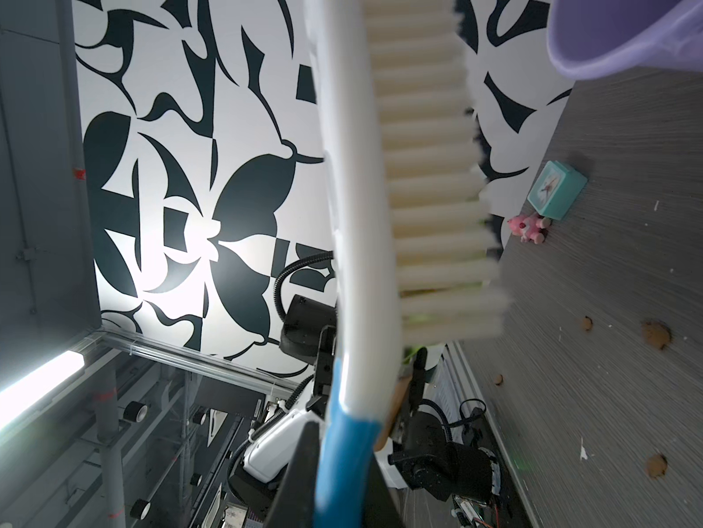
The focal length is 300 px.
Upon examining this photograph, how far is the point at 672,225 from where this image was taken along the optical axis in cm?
28.2

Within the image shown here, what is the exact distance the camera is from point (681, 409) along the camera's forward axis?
242 millimetres

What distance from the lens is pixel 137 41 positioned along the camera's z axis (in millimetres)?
559

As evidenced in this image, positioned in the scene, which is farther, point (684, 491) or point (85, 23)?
point (85, 23)

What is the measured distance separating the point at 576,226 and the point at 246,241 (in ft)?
1.98

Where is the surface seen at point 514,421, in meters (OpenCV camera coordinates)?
(0.228, 0.208, 0.426)

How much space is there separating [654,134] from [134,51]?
2.705 ft

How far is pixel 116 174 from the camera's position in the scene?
64.5 cm

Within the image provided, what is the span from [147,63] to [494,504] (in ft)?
2.59

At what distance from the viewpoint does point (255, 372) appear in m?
0.79

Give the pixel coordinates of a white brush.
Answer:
(428,183)

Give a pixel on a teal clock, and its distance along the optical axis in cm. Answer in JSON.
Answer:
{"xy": [556, 190], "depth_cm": 41.1}

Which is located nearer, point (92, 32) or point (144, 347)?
point (92, 32)

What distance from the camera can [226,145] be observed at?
0.61m

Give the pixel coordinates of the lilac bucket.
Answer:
[616,40]

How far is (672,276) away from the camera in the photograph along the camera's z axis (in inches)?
10.71

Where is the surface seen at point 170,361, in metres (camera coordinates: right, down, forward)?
(-0.493, 0.247, 0.777)

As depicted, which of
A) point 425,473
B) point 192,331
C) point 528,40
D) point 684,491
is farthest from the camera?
point 192,331

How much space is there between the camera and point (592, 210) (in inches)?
14.88

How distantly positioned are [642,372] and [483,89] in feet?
1.54
